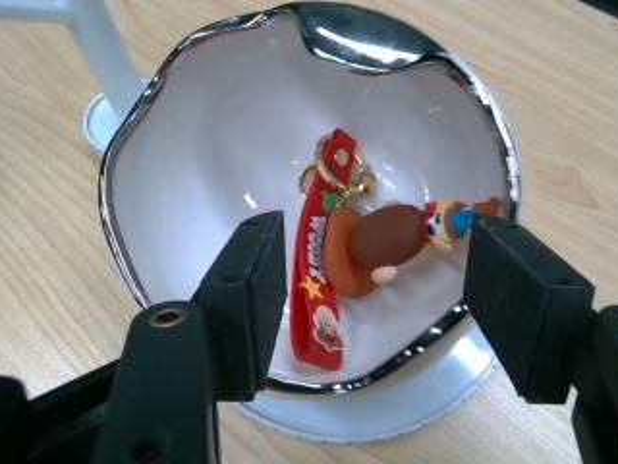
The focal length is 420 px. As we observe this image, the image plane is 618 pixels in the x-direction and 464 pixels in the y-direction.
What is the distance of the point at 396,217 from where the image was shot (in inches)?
6.22

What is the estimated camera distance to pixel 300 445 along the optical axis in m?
0.178

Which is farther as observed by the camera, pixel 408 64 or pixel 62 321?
pixel 62 321

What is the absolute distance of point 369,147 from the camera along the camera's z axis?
19.1 cm

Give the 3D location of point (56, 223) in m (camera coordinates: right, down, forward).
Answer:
(-0.133, -0.005, 0.233)

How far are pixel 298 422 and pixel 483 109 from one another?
13.5 cm

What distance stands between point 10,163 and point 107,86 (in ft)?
0.273

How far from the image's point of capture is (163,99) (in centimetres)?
15.3

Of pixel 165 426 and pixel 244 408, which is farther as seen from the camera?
pixel 244 408

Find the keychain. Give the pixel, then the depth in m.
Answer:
(360, 240), 0.166 m

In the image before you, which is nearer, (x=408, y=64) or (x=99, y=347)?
(x=408, y=64)

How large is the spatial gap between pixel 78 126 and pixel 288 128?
0.151 m

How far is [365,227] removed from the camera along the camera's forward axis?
0.166 meters

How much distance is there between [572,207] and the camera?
22.7 cm

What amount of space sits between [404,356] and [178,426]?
73 millimetres

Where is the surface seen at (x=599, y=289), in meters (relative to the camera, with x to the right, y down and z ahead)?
(0.150, 0.029, 0.204)

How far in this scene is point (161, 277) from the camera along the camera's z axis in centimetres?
14.7

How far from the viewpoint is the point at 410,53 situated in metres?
0.118
